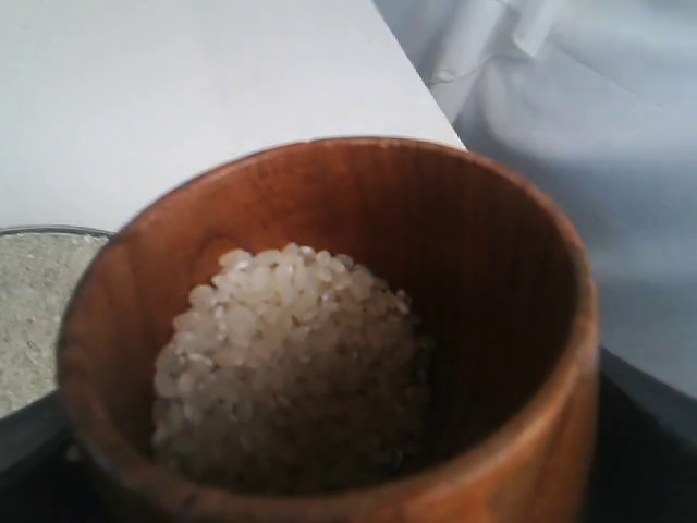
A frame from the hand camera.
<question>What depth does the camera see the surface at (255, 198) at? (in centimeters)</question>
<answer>11.5 cm</answer>
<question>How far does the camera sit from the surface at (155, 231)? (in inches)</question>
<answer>3.9 in</answer>
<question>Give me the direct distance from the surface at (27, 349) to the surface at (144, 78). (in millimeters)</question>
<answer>321 mm</answer>
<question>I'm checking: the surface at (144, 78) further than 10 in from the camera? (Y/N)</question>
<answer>Y</answer>
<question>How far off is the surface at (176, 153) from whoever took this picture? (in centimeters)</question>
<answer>48.8 cm</answer>
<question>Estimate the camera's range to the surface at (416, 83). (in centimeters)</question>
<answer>70.8 cm</answer>
